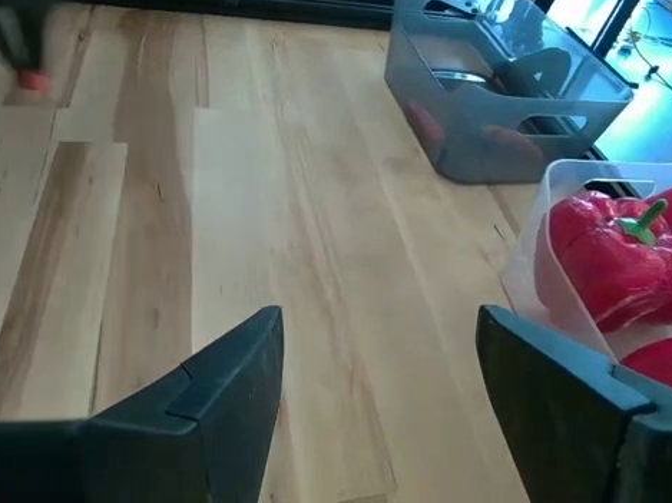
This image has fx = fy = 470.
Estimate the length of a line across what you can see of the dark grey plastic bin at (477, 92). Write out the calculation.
Actual span: about 19.7 cm
Opposite edges: (388, 84), (629, 89)
Apparent span = sqrt((629 - 388)^2 + (89 - 84)^2) = 241 px
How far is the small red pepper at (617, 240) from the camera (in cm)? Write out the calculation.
Actual span: about 6.6 cm
Opposite edges: (590, 192), (655, 308)
Apparent span = sqrt((655 - 590)^2 + (308 - 192)^2) = 133 px
Depth = focal length * actual span / apparent span = 470 * 6.6 / 133 = 23.3 cm
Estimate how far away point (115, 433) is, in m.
0.04
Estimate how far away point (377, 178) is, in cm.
35.1
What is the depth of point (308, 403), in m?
0.23
